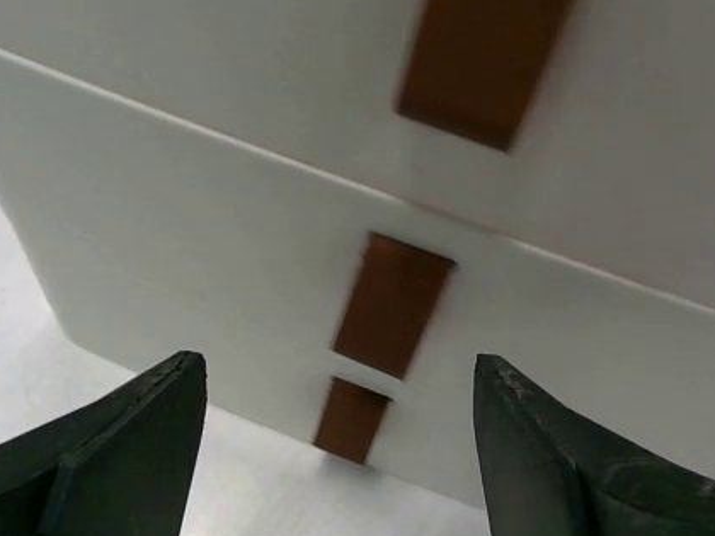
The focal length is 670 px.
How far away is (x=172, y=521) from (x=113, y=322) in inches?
5.04

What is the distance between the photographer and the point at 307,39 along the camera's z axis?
122mm

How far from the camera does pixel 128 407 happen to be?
0.351 feet

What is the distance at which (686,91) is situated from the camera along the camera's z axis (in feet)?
0.354

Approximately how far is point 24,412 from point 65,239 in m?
0.089

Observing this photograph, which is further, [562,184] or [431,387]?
[431,387]

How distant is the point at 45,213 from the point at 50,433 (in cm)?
11.7

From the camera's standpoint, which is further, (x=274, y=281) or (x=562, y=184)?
(x=274, y=281)

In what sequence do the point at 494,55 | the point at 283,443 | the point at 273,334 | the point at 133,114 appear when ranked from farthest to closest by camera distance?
the point at 283,443 > the point at 273,334 > the point at 133,114 > the point at 494,55

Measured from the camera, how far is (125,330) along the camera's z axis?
0.238m

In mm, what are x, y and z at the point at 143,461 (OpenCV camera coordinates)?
(-35, 32, 108)

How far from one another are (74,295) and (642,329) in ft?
0.597

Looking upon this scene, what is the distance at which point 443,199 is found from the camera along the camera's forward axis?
13.6 centimetres

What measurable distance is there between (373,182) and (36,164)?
9.7 cm

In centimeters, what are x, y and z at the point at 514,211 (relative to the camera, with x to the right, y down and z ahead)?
(3.1, -1.1, 13.4)

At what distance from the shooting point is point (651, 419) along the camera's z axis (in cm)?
17.2

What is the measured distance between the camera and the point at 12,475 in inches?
3.11

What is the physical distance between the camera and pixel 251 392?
0.239 metres

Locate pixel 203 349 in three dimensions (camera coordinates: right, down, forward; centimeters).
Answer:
(-5.2, 2.8, 22.6)

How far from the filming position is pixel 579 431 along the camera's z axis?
0.095 m

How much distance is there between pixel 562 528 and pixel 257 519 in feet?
0.601

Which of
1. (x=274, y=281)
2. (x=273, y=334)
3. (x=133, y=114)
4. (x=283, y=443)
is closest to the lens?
(x=133, y=114)

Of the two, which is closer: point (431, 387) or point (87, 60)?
point (87, 60)
